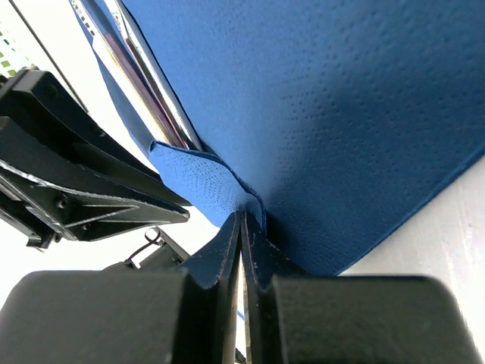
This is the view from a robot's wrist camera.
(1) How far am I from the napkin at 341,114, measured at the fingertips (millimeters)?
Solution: roughly 83 millimeters
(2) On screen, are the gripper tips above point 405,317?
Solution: yes
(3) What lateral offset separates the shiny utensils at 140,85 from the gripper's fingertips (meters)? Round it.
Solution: 0.06 meters left
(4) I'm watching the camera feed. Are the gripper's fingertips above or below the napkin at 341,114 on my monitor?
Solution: below
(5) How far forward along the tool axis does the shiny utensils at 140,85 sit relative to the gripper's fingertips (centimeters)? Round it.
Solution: roughly 6 centimeters
